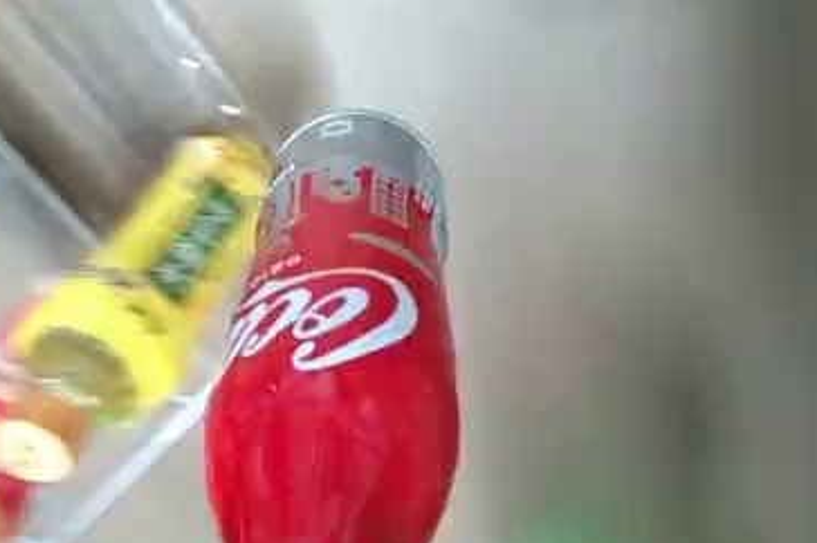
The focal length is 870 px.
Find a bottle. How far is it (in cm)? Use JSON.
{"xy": [333, 420], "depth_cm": 14.1}
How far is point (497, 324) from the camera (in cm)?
50.1
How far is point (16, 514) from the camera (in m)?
0.358
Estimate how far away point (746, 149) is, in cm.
40.9
